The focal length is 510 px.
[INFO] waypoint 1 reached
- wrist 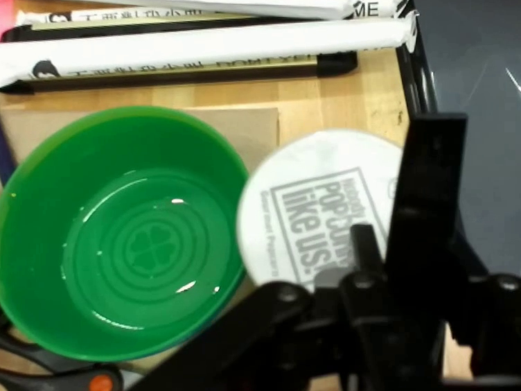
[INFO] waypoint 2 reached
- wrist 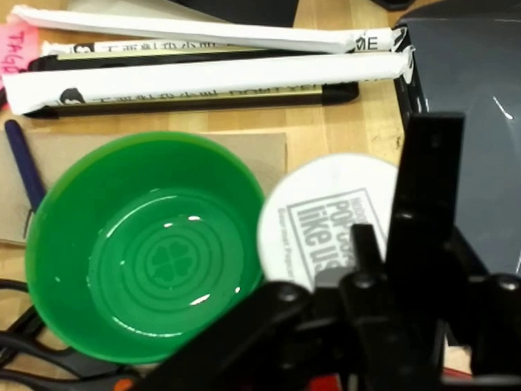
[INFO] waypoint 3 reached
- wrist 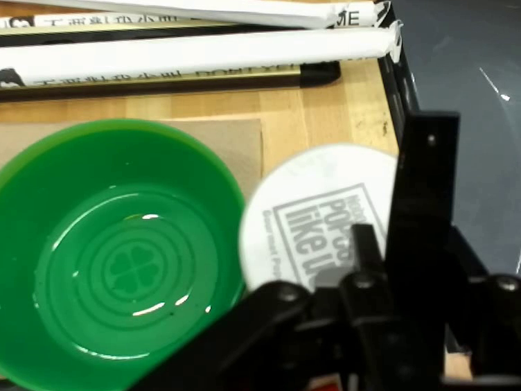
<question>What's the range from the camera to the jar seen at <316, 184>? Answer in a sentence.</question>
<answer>Relative to the camera, the jar seen at <316, 184> sits at a depth of 191 mm.</answer>
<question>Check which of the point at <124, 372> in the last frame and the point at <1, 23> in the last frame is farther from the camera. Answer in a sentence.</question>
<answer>Comparing how far the point at <124, 372> in the last frame and the point at <1, 23> in the last frame are from the camera, the farther is the point at <1, 23> in the last frame.</answer>
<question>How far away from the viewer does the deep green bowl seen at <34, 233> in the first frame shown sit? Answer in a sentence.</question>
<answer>In camera coordinates, the deep green bowl seen at <34, 233> in the first frame shown has a depth of 261 mm.</answer>
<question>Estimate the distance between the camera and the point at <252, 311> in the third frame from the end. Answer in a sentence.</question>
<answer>The point at <252, 311> in the third frame from the end lies at roughly 112 mm from the camera.</answer>
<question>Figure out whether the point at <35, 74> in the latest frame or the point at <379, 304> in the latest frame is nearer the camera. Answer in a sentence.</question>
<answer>From the camera's viewpoint, the closer of the point at <379, 304> in the latest frame and the point at <35, 74> in the latest frame is the point at <379, 304> in the latest frame.</answer>
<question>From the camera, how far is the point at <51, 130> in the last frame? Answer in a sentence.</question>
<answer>The distance from the camera to the point at <51, 130> in the last frame is 305 mm.</answer>
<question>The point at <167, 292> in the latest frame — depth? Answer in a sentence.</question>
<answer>The point at <167, 292> in the latest frame has a depth from the camera of 256 mm.</answer>
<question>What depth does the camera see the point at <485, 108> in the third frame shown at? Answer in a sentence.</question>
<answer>The point at <485, 108> in the third frame shown appears at a camera distance of 293 mm.</answer>
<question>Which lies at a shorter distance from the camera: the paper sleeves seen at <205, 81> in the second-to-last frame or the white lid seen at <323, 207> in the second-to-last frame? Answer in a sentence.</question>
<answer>Weighing the paper sleeves seen at <205, 81> in the second-to-last frame against the white lid seen at <323, 207> in the second-to-last frame for camera distance, the nearer is the white lid.</answer>
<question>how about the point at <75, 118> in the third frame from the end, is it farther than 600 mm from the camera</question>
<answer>no</answer>
